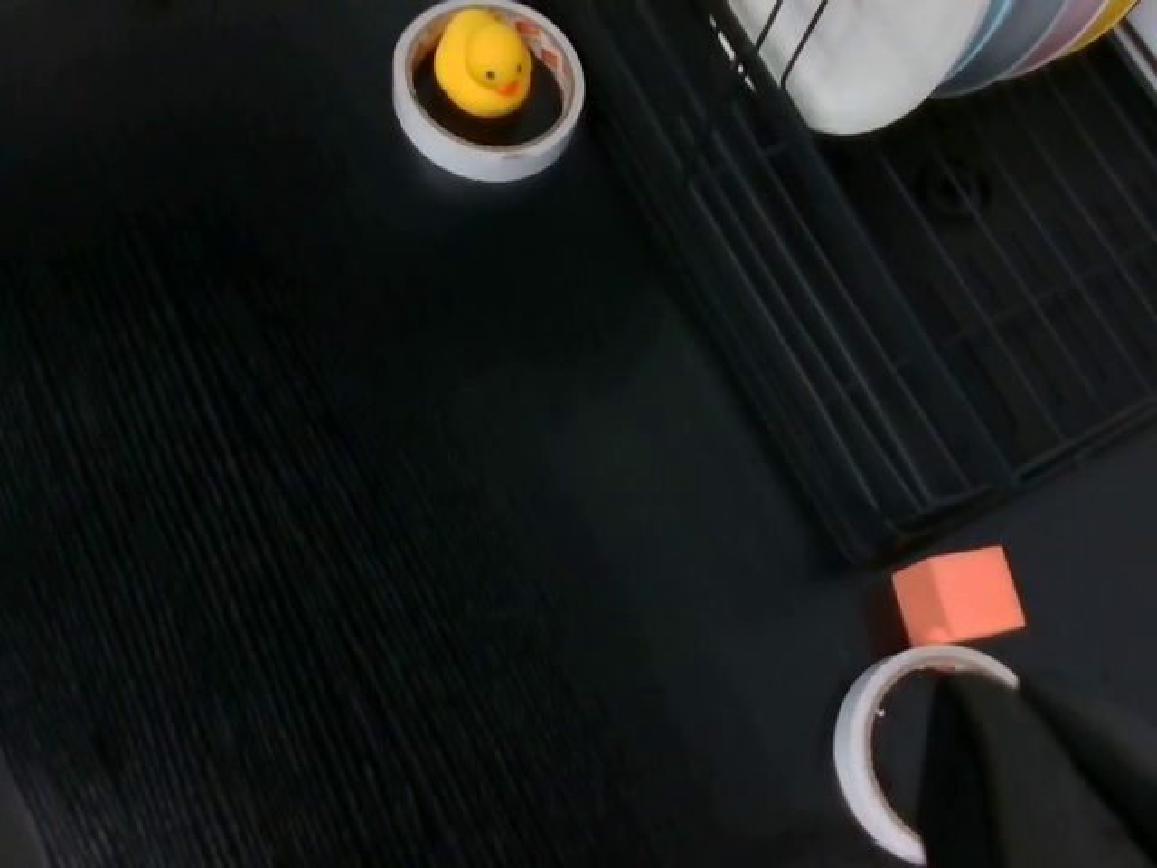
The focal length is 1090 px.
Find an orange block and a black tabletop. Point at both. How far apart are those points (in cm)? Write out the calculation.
Orange block: pixel (960, 594), depth ≈ 48.6 cm
Black tabletop: pixel (324, 509), depth ≈ 47.8 cm
Gap in the image plane ≈ 28.1 cm
Depth gap = 48.6 − 47.8 = 0.8 cm
Straight-line distance = √(gap in the image plane² + depth gap²) = √(28.1² + 0.8²) = 28.1 cm
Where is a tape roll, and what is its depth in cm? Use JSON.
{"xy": [888, 749], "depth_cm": 49.4}
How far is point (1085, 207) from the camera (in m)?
0.597
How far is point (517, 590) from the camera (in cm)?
48.3
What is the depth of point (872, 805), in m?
0.467
